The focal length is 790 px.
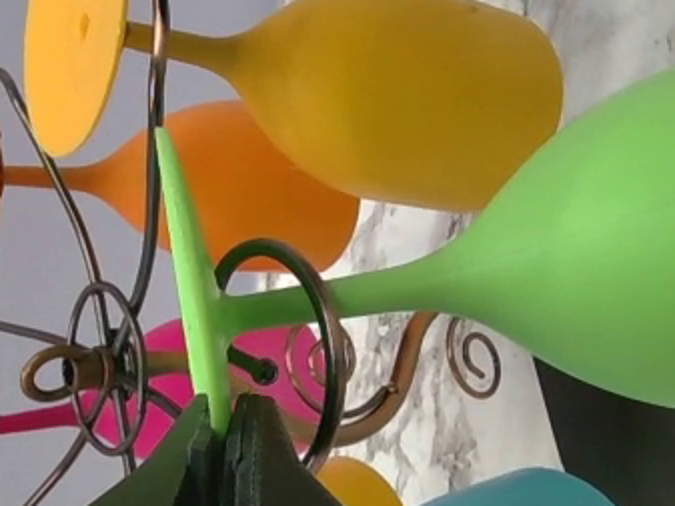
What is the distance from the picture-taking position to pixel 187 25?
671mm

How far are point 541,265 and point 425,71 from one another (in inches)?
5.02

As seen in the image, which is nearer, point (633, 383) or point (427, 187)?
point (633, 383)

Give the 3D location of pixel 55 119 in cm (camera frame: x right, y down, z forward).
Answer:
(-8.3, -3.9, 22.7)

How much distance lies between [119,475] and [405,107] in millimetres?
541

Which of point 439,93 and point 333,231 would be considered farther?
point 333,231

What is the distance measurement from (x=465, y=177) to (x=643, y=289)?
14.7cm

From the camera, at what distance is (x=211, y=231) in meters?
0.34

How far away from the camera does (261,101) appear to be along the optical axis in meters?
0.26

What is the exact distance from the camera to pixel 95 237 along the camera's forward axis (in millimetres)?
644

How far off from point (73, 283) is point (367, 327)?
246 millimetres

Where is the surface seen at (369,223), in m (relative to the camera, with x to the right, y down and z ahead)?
(0.024, -0.023, 0.624)

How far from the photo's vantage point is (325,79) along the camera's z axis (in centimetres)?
25.1

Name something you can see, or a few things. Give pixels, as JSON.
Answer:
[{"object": "wine glass rack", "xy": [109, 369]}]

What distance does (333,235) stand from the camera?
1.224ft

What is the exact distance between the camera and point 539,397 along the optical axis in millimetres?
499

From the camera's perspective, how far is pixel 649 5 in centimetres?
45.8

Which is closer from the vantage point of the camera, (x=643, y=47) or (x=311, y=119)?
(x=311, y=119)
